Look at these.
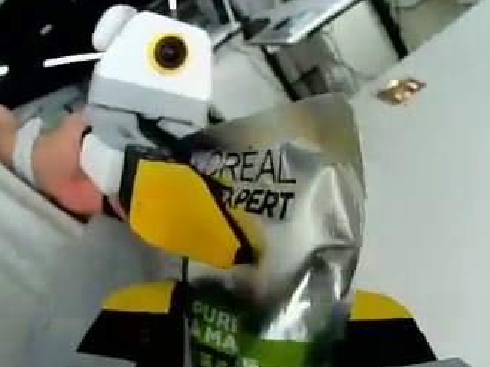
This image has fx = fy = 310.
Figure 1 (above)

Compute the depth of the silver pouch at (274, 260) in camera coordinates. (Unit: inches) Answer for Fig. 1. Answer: 3 inches
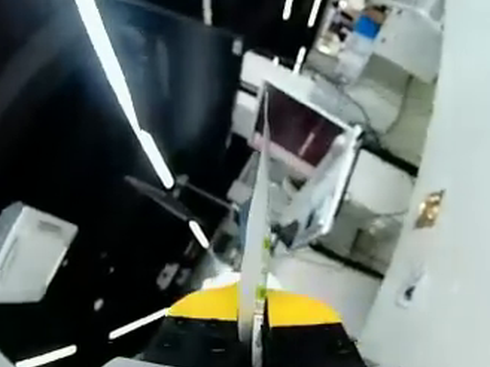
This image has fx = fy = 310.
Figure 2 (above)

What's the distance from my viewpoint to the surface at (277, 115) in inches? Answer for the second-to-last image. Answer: 4 inches
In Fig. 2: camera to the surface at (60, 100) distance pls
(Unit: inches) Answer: 83 inches
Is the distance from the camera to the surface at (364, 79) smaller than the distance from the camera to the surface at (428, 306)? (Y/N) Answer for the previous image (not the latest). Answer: N
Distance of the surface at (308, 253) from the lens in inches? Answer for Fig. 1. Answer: 3 inches
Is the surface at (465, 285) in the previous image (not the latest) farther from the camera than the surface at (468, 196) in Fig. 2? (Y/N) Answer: N
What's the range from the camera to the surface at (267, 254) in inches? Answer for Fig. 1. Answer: 3 inches
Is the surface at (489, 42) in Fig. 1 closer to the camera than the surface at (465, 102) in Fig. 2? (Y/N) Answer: Y
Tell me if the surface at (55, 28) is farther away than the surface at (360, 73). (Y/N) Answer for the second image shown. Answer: N
